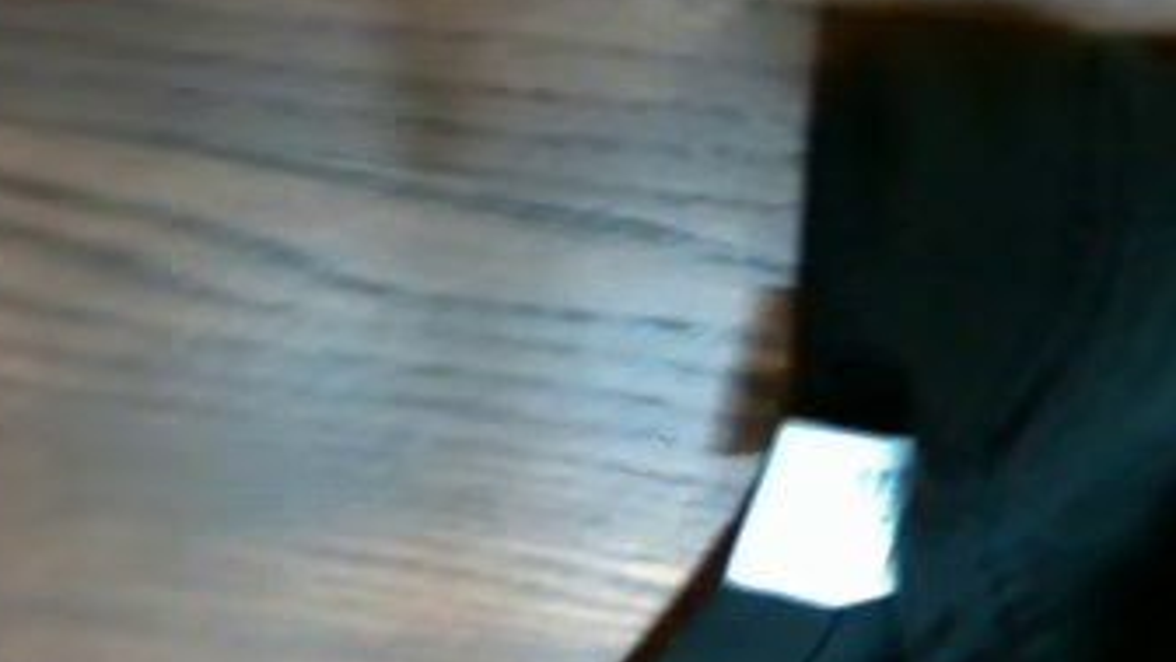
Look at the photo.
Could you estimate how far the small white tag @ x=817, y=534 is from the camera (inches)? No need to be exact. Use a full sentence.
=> In this image, the depth of the small white tag @ x=817, y=534 is roughly 6 in.
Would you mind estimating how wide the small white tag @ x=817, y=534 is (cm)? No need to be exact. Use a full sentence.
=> A grasp on the small white tag @ x=817, y=534 requires a jaw opening of about 2 cm.
